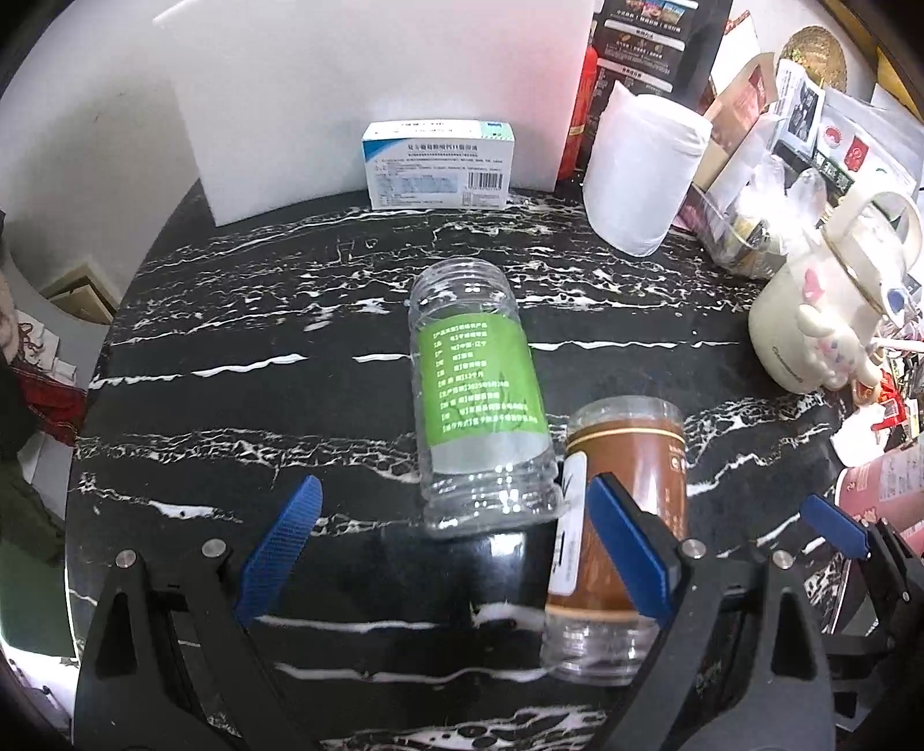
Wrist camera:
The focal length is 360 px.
The breadth of the green label at (x=479, y=384) is about 49 mm.
Ranking the green label at (x=479, y=384) and the white roll at (x=649, y=147) by depth, the farther comes out as the white roll.
